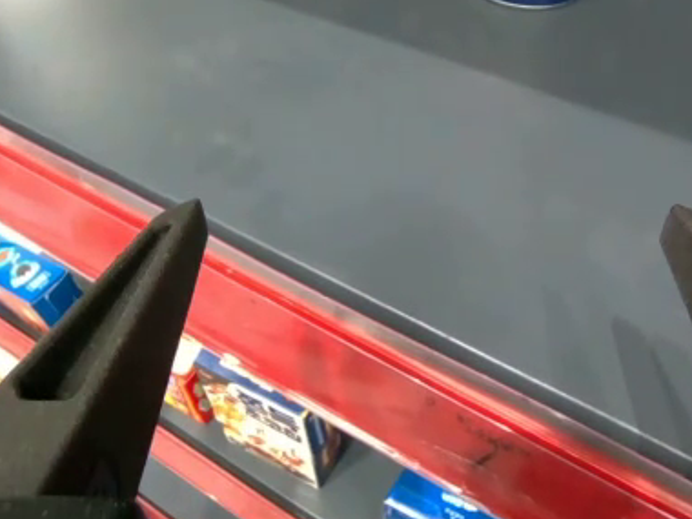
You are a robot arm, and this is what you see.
- Point (168, 93) and point (146, 206): which one is nearer to the camera?
= point (146, 206)
- Point (394, 223) and point (578, 487): which one is nearer to the camera?
= point (578, 487)
- Point (219, 155) and point (328, 48): which one is nearer to the camera?
= point (219, 155)
- Along the viewing direction, how far away is point (627, 133), in metres?
= 0.252
